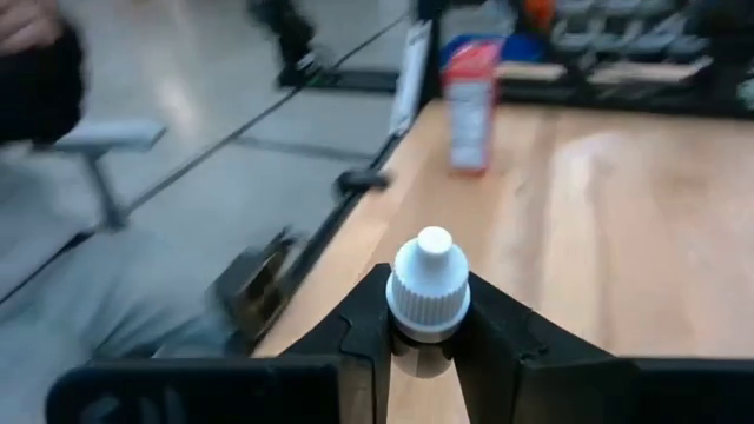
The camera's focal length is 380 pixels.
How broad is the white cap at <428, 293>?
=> 17 mm
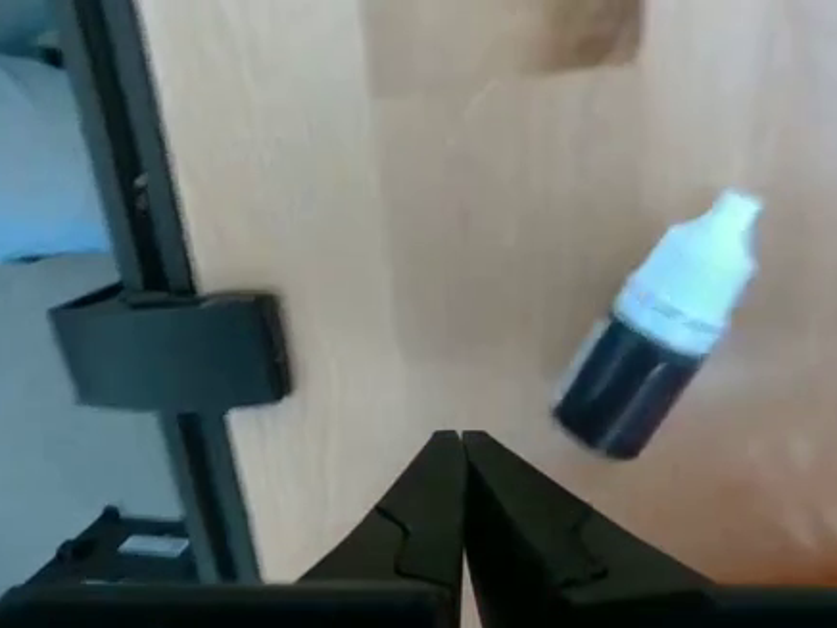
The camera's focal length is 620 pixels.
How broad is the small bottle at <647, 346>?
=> 17 mm
